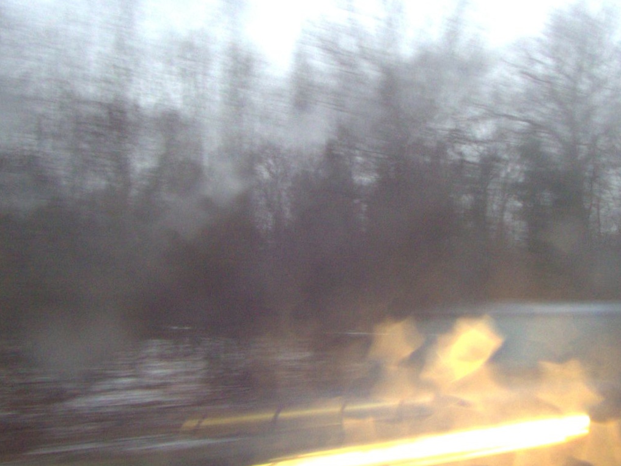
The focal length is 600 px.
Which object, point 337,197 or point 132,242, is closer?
point 132,242

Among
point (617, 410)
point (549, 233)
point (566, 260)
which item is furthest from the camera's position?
point (549, 233)

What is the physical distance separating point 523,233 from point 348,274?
350 inches

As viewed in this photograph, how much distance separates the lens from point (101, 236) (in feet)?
34.3

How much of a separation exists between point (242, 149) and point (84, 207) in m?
4.15

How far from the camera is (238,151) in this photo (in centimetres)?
1283

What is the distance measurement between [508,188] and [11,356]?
1618cm

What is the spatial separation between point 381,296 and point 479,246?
11.8 meters

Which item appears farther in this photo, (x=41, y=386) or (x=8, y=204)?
(x=8, y=204)

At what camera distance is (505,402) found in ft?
13.6

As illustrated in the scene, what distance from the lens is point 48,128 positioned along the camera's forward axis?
10.2 m

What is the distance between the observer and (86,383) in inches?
416

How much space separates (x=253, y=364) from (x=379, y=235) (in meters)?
3.93

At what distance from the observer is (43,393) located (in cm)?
946

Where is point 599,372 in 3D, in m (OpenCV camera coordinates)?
(1.97, 0.92, 4.01)

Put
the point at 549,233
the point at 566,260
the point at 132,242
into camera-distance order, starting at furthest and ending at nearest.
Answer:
the point at 549,233, the point at 566,260, the point at 132,242

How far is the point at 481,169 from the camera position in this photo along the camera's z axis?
2373 cm

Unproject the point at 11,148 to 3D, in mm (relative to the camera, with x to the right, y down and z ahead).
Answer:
(-4905, -1314, 10160)

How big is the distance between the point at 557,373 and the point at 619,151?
16.4 meters

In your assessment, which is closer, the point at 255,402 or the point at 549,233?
the point at 255,402

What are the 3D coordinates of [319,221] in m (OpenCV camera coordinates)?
(0.19, -0.20, 11.76)

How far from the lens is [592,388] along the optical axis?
151 inches

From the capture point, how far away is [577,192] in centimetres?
1970
